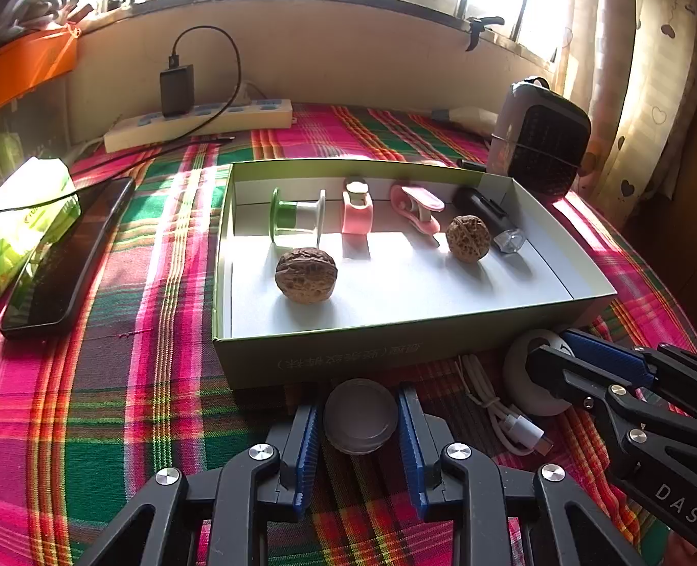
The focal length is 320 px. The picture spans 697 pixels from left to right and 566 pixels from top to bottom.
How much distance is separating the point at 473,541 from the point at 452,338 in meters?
0.093

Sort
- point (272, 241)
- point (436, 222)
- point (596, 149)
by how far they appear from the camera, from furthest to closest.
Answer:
point (596, 149)
point (436, 222)
point (272, 241)

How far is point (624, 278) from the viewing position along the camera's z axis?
0.815 feet

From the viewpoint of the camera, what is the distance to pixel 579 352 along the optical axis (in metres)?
0.126

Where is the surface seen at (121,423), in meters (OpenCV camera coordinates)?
(-0.100, 0.058, 0.100)

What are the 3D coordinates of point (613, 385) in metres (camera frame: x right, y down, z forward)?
(0.102, 0.036, 0.084)

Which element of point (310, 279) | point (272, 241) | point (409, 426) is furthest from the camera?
point (272, 241)

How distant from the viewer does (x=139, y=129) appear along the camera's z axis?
29.6 cm

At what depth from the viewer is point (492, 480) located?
0.059 meters

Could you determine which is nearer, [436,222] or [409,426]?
[409,426]

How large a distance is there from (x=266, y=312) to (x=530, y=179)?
30.6 cm

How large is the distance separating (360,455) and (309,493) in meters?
0.037

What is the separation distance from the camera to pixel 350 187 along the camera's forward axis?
0.678ft

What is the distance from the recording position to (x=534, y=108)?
24.0cm

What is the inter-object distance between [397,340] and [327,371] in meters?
0.032

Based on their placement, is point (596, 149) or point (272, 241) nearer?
point (272, 241)

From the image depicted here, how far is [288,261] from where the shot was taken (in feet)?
0.488

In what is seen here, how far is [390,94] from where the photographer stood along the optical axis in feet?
1.590

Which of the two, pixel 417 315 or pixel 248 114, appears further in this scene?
pixel 248 114

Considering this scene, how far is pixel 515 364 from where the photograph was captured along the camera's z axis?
0.135 m

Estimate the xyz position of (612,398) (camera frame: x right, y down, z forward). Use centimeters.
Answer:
(9.5, 3.9, 7.8)

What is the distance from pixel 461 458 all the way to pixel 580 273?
197 millimetres

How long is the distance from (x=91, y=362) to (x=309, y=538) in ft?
0.432
